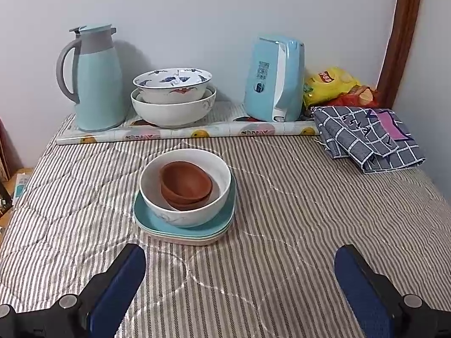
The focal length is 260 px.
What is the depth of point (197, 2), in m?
0.53
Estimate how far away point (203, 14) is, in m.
0.55
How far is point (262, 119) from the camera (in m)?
0.61
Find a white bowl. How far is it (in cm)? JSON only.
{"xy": [207, 161], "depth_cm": 37.2}
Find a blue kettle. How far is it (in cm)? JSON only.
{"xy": [101, 108], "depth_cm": 50.4}
